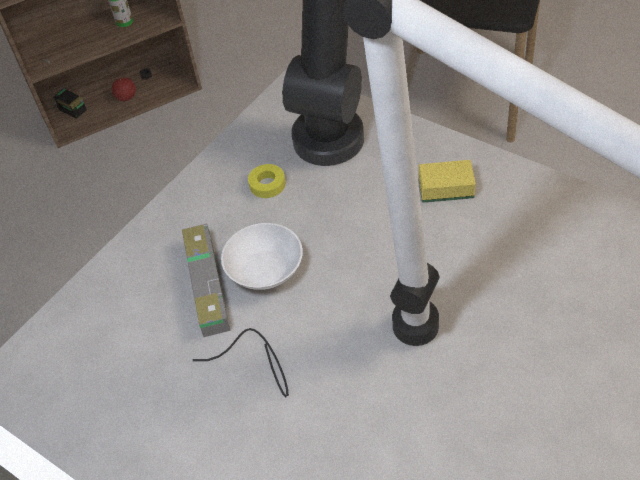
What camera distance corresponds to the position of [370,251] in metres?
1.429

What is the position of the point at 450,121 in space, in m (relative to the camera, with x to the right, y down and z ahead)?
(0.432, -0.392, 2.927)

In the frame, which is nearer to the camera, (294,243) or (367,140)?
(294,243)

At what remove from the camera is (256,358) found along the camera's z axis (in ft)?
4.330

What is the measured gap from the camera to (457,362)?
4.211 feet

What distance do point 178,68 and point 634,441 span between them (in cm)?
241.2

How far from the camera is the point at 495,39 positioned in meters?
3.172

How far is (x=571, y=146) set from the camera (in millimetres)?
2804

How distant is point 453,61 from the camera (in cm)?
85.3

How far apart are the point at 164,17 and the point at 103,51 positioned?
241mm

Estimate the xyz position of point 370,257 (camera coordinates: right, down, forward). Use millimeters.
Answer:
(81, 28, 1421)

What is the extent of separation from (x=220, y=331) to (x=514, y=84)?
26.93 inches

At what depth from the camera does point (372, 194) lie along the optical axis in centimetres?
150.7

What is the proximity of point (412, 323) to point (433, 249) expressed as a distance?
0.584 feet

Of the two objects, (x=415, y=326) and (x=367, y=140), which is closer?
(x=415, y=326)

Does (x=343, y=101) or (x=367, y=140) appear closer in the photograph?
(x=343, y=101)

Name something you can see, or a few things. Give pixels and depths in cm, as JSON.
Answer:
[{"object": "box", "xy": [205, 281], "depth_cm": 137.6}, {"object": "sponge", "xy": [446, 181], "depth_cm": 146.0}]

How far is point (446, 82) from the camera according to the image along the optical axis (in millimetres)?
3051
